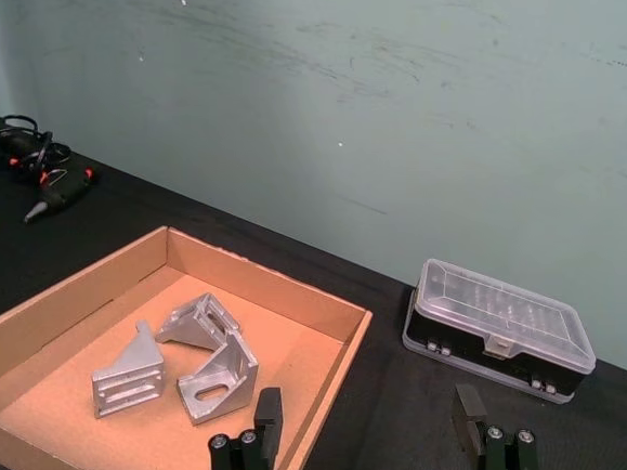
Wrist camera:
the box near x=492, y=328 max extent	16 cm
